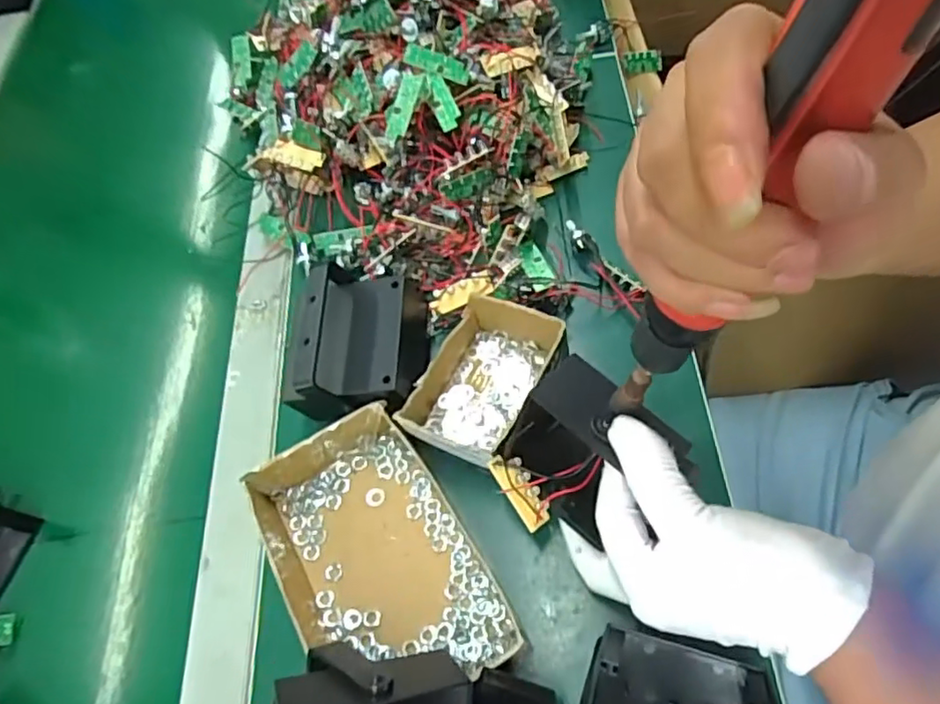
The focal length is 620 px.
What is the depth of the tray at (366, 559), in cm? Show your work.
Endpoints: (330, 425), (476, 678)
Physical span: about 17.5 cm
Span in pixels = sqrt((476 - 330)^2 + (678 - 425)^2) = 292 px
Depth = focal length * physical span / span in pixels = 620 * 17.5 / 292 = 37.2 cm
